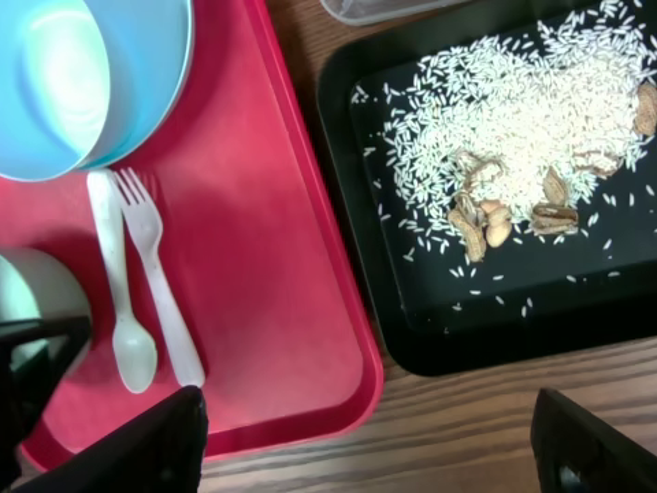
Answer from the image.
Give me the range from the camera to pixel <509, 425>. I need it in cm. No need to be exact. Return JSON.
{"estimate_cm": 28}
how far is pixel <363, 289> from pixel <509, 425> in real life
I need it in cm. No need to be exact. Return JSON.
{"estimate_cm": 13}
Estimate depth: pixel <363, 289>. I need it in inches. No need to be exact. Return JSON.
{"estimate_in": 11}
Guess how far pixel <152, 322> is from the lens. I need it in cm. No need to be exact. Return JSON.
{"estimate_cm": 33}
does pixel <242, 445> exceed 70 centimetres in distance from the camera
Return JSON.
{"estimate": false}
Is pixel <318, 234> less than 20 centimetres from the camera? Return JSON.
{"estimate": false}
